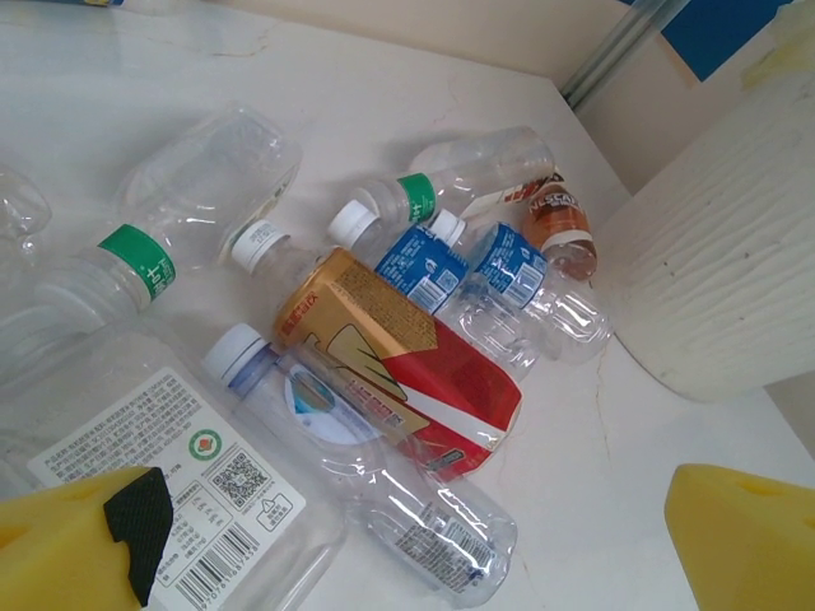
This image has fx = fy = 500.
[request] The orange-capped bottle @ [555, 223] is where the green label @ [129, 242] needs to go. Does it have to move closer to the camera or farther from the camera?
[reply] farther
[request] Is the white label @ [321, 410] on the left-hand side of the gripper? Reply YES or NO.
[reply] YES
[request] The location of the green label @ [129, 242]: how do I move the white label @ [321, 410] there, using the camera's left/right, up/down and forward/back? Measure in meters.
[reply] left: 0.083, then up: 0.090, then back: 0.050
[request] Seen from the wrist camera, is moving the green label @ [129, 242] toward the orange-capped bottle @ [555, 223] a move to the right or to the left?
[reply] right
